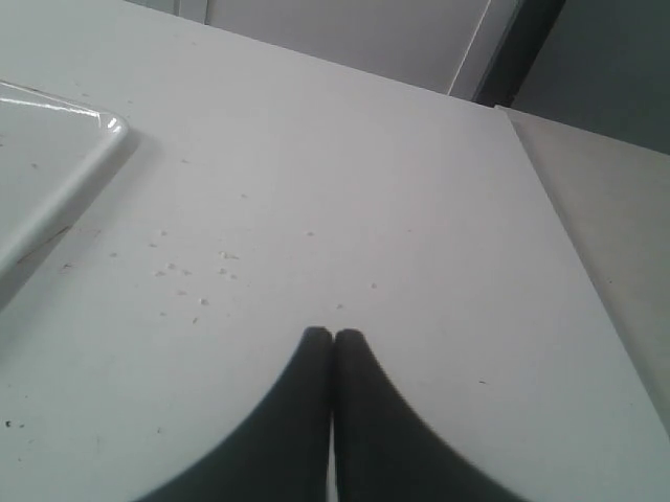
**Relative to the camera, is the spot at column 120, row 188 farther off than the spot at column 586, row 45?**
no

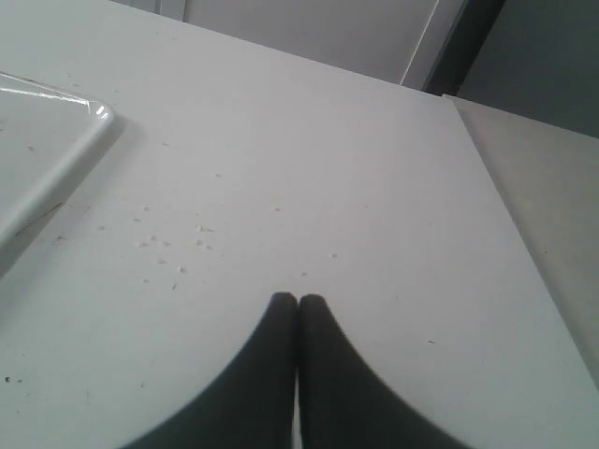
**Relative to the camera, is the spot at column 539, row 115 farther off than the spot at column 487, row 427?**
yes

